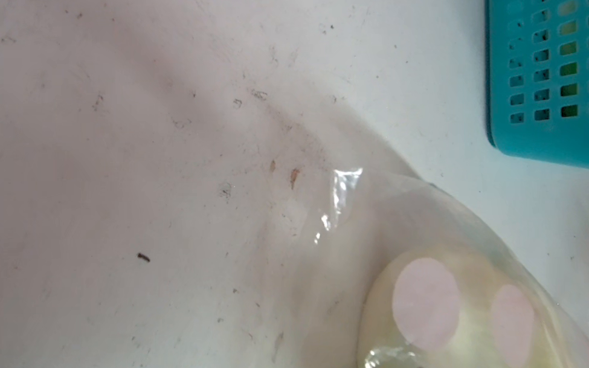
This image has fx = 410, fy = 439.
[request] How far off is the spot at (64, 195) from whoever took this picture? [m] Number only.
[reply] 0.106
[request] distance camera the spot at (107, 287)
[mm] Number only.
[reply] 116
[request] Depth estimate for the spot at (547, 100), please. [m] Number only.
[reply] 0.266
